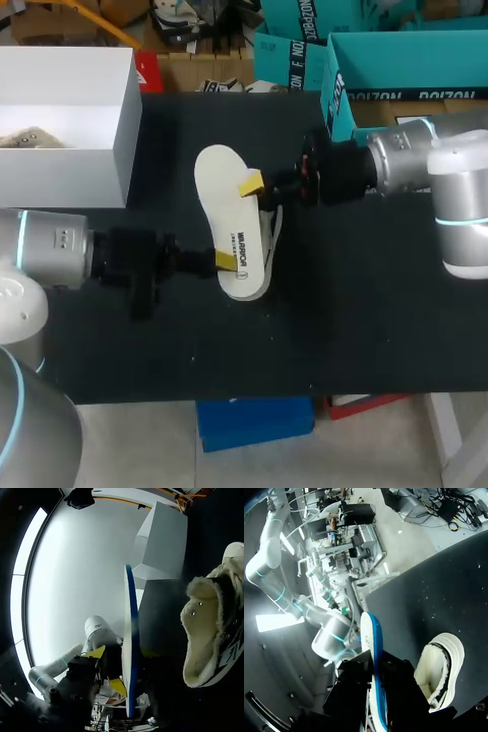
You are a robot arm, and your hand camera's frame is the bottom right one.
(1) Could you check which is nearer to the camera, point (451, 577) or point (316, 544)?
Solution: point (451, 577)
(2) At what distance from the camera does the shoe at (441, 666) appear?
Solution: 12.5 centimetres
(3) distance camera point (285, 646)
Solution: 250.0 centimetres
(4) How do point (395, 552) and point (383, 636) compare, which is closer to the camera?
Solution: point (383, 636)
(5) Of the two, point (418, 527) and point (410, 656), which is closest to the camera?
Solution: point (410, 656)
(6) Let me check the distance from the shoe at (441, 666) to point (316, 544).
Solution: 573.3 centimetres
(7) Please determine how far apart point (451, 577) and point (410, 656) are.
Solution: 30.2 centimetres
